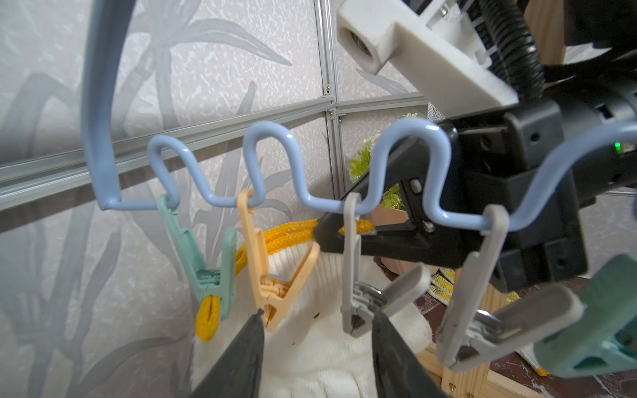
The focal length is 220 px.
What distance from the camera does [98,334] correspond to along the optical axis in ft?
0.844

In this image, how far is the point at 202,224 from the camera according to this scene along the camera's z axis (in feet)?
1.185

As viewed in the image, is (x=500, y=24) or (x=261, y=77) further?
(x=261, y=77)

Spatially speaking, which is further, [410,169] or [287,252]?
[287,252]

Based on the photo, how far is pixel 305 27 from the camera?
54.1 cm

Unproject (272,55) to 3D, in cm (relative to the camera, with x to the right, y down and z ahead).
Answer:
(-9.2, -27.6, 46.2)

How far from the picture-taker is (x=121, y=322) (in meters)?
0.276

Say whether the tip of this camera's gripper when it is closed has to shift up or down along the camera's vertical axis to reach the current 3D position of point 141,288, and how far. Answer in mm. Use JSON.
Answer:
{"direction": "down", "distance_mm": 61}

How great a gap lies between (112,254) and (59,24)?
0.225 m

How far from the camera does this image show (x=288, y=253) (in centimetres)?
13.6

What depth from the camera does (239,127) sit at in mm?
358

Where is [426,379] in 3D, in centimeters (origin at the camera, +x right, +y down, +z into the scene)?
(3.0, 4.7, 6.2)

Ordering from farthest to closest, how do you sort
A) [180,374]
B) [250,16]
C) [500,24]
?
[250,16]
[180,374]
[500,24]

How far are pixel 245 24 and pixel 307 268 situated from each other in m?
0.444

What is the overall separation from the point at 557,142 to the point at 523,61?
3.7cm

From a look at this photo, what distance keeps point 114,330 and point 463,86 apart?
0.407m

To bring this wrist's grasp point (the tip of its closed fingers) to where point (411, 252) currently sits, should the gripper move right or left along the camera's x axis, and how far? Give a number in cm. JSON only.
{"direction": "right", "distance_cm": 5.1}

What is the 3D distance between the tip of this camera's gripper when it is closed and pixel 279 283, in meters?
0.035

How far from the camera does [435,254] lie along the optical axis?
117 millimetres

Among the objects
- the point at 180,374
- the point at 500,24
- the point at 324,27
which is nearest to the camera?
the point at 500,24

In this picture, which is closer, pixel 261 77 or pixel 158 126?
pixel 158 126

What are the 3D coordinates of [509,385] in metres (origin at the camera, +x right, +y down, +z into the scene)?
(0.252, 0.230, 0.291)

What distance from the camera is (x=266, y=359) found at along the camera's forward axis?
6.37 inches

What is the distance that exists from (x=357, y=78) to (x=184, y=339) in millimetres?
653

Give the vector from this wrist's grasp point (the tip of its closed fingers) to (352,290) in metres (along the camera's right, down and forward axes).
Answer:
(0.018, -0.007, 0.017)

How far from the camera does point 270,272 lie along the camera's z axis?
12.7 cm

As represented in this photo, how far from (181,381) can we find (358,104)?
0.656 meters
